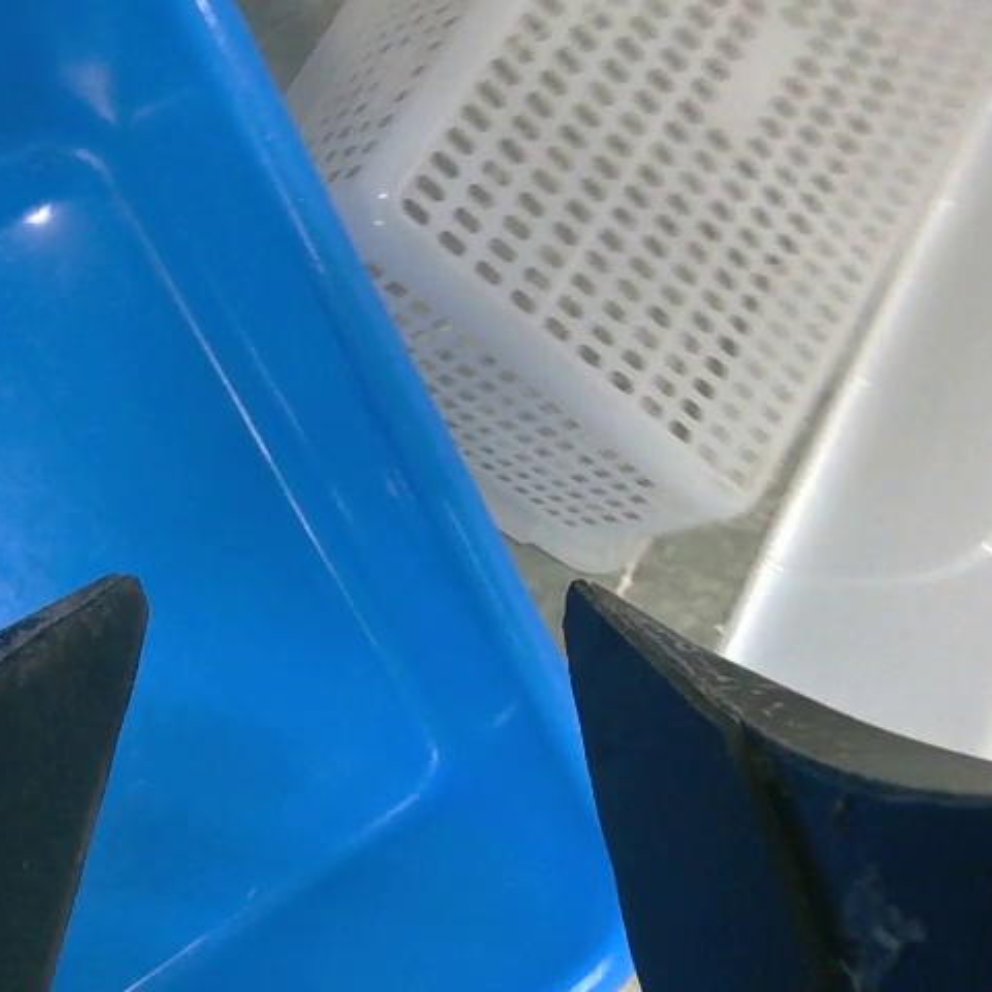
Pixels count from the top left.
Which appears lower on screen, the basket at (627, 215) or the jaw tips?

the jaw tips

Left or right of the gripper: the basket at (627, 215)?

right

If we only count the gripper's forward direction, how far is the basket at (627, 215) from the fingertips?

7.0 in

